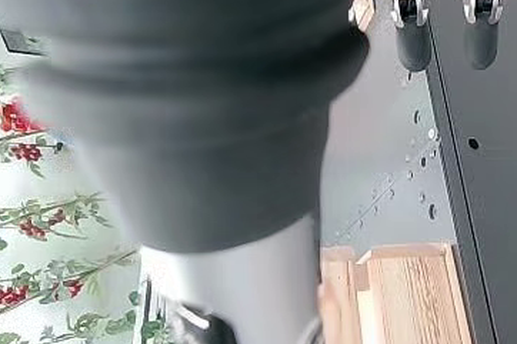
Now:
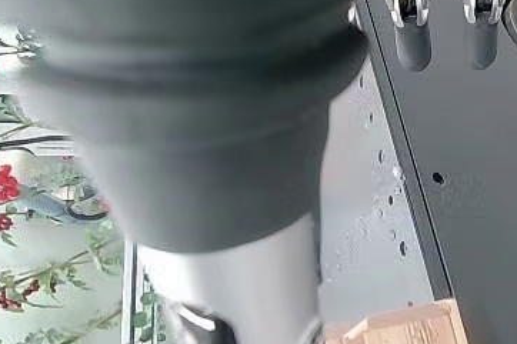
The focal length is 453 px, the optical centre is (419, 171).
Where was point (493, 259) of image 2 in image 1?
out of view
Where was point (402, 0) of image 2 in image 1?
on the gripper
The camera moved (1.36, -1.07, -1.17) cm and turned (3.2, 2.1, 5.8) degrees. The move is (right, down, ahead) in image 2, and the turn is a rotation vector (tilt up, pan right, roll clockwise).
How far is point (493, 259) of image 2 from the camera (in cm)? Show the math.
Match in image 1: out of view, so can't triangulate
Depth by eye: about 37.7 cm
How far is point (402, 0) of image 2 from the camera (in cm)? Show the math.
Match in image 1: it moves with the camera, so can't triangulate
Depth by eye: about 15.3 cm
